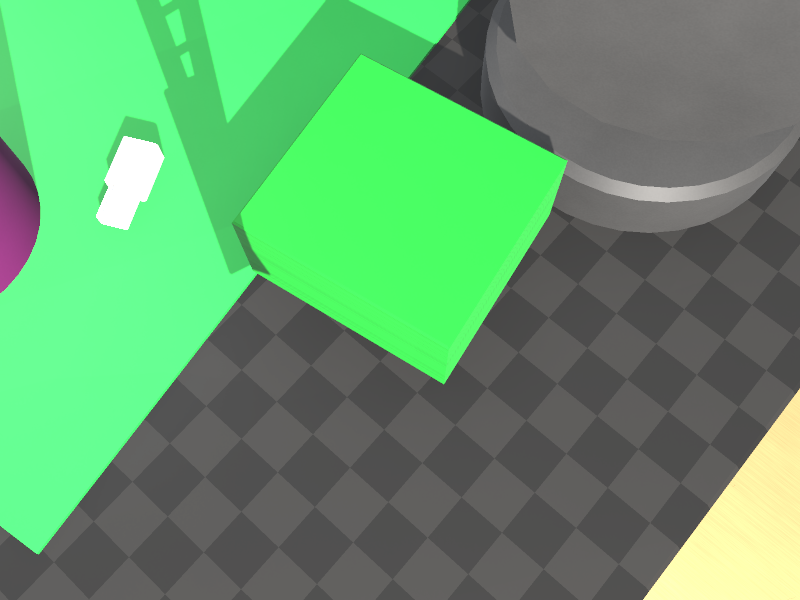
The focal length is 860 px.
Going straight from the box @ (400, 214) to the surface at (340, 127) covers 0.042 metres.
Measured from the camera, the surface at (666, 176) is 0.324 metres away.
Between the surface at (364, 294) and the plug @ (129, 181), the more distant from the lens is the plug @ (129, 181).
